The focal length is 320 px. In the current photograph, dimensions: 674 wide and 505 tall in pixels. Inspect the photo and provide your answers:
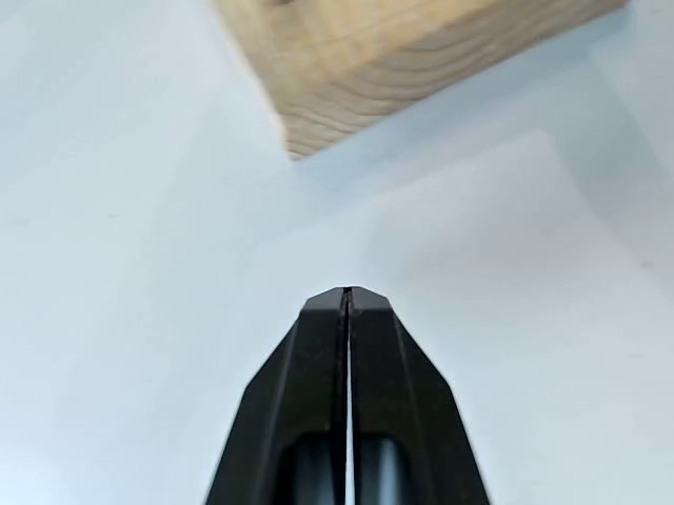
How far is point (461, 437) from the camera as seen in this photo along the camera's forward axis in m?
0.056

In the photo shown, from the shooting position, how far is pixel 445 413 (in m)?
0.058

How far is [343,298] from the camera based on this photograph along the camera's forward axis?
0.083m

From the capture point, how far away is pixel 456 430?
0.057 m

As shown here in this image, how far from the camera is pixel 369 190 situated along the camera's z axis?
0.420ft

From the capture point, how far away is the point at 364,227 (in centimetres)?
12.5

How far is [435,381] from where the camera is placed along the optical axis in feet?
0.200

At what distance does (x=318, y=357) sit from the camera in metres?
0.064

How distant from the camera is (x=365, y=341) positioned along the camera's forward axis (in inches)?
2.60
